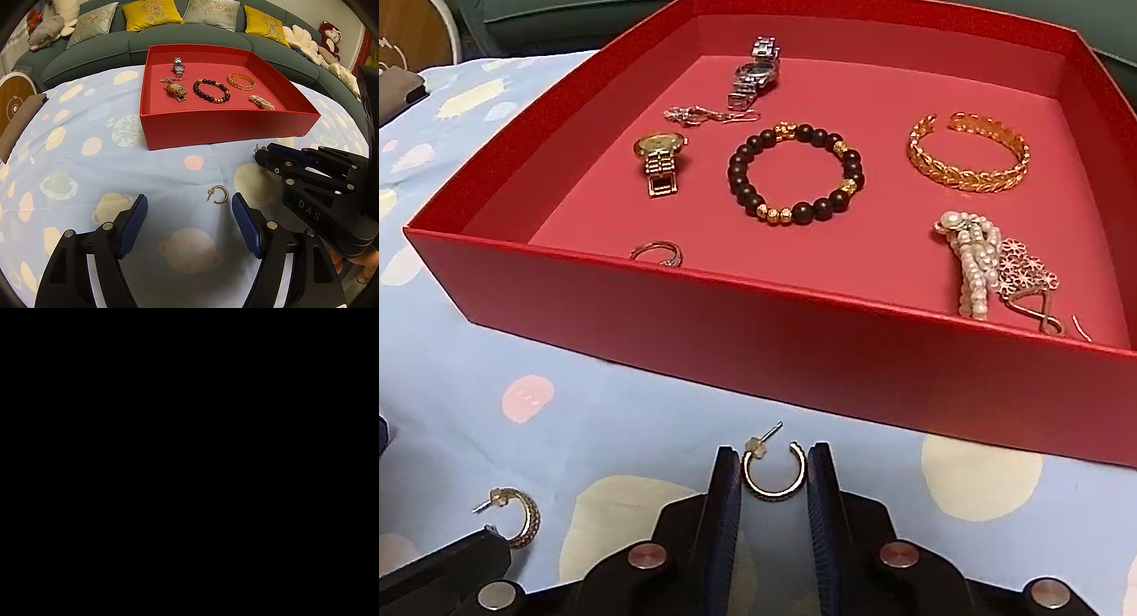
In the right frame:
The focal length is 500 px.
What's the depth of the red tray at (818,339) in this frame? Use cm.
10.8 cm
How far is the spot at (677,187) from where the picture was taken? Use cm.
20.5 cm
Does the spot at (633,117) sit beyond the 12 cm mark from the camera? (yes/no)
yes
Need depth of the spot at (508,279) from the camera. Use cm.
13.1 cm
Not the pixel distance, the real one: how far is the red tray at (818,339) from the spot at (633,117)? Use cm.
19.6 cm
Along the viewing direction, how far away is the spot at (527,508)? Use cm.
12.2 cm
